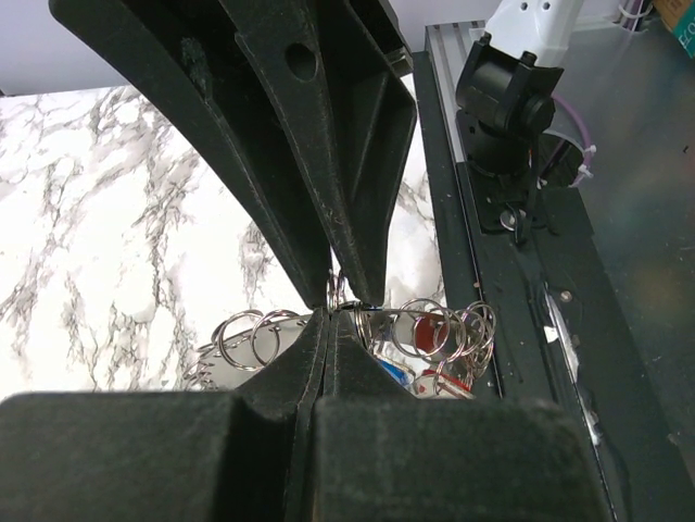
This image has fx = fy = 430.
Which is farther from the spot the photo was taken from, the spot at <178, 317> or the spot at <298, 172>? spot at <178, 317>
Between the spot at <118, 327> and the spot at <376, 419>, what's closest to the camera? spot at <376, 419>
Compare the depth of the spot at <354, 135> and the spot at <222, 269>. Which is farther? spot at <222, 269>
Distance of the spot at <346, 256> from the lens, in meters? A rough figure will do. 0.14
